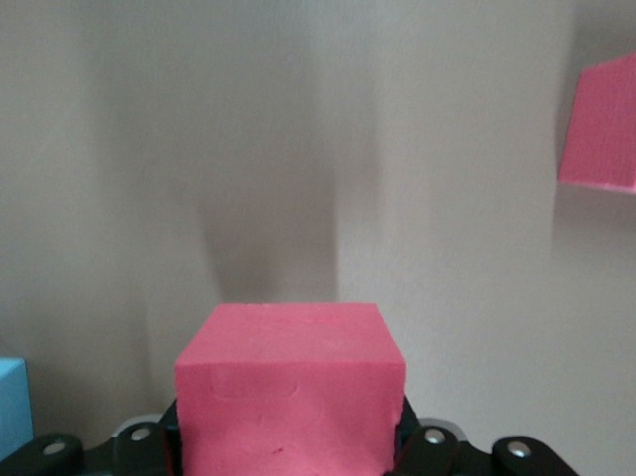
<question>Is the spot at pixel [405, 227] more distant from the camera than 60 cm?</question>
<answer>No.</answer>
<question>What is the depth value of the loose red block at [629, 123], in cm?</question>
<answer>18.9 cm.</answer>
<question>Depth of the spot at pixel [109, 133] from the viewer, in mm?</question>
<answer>234 mm.</answer>
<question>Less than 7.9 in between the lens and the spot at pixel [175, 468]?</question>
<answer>Yes.</answer>
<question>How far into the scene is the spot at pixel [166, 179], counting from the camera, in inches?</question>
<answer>9.4 in.</answer>
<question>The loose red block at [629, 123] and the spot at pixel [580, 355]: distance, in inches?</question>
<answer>5.5 in.</answer>
